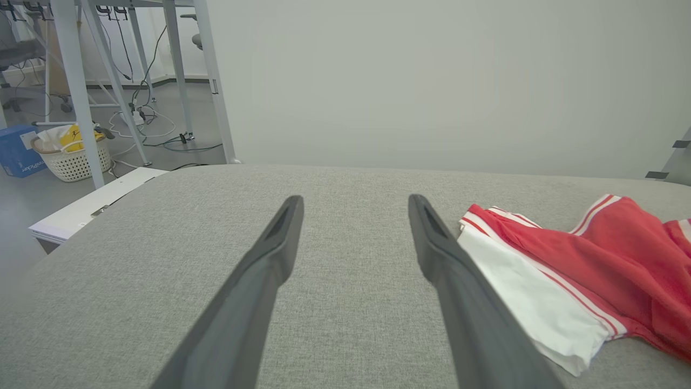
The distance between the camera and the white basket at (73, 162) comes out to 103.8 cm.
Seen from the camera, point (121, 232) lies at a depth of 30.9 cm.
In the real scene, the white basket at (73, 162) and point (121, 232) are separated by 113.0 cm, point to point.
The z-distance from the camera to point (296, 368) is 18.6 cm.
